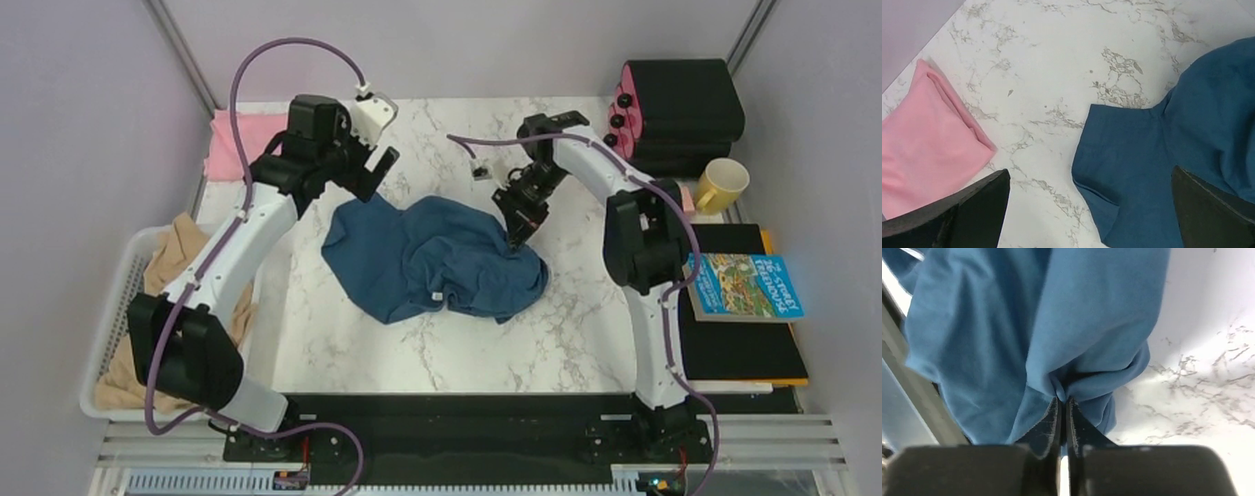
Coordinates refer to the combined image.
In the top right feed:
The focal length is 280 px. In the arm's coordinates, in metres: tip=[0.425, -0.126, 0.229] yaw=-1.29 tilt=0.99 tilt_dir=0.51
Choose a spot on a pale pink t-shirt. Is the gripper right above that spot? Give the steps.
Pale pink t-shirt: at (922, 146)
Spot straight below the gripper: (1148, 165)
Error right in the image ≈ -0.335 m
Error up in the image ≈ 0.029 m
Image right, in the arm's axes = (cos(yaw), sin(yaw)) = (cos(-1.29), sin(-1.29)) = (0.277, -0.961)
Image up, in the arm's axes = (-sin(yaw), cos(yaw)) = (0.961, 0.277)
Move = error right × image right + error up × image up = -0.335 × (0.277, -0.961) + 0.029 × (0.961, 0.277) = (-0.065, 0.330) m
Target = tip + move = (0.425, -0.126) + (-0.065, 0.330) = (0.360, 0.204) m
Distance to move = √((-0.065)² + 0.330²) = 0.336 m
Lined up (within 0.02 m)? 0.336 ≥ 0.02, so no
